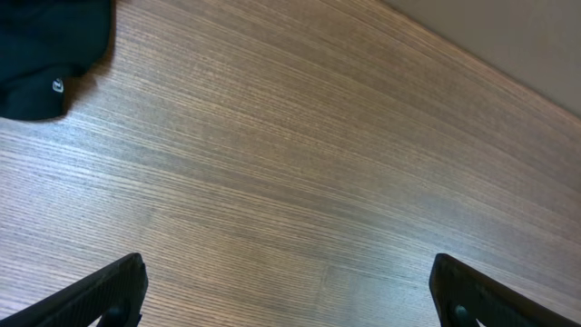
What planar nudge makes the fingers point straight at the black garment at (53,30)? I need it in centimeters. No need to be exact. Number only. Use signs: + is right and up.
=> [-18, 7]
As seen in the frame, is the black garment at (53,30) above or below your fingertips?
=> above
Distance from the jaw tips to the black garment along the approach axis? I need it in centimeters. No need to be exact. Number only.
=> 17
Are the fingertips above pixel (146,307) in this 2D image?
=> yes
